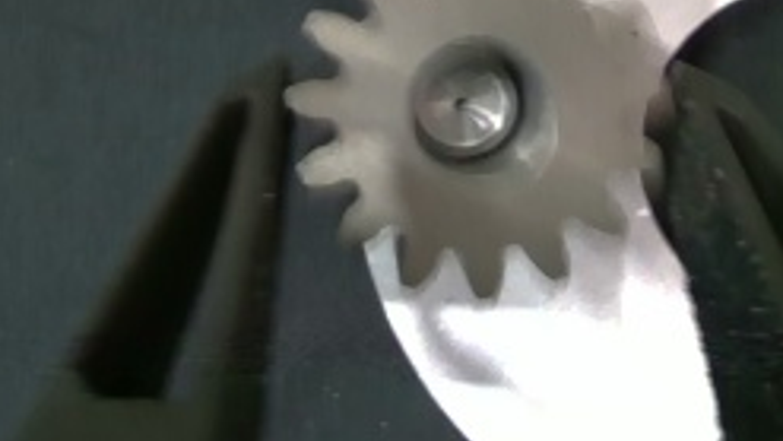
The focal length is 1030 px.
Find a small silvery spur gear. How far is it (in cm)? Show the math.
Pixel: (486, 99)
Edges: (335, 139), (660, 80)
Size in the image = sqrt((660 - 335)^2 + (139 - 80)^2) = 330 px
True size ≈ 3.7 cm
Distance from the camera = focal length * true size / size in the image = 1030 * 3.7 / 330 = 11.5 cm
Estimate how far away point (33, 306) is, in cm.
16.9
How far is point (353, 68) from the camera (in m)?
0.11
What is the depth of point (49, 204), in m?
0.17
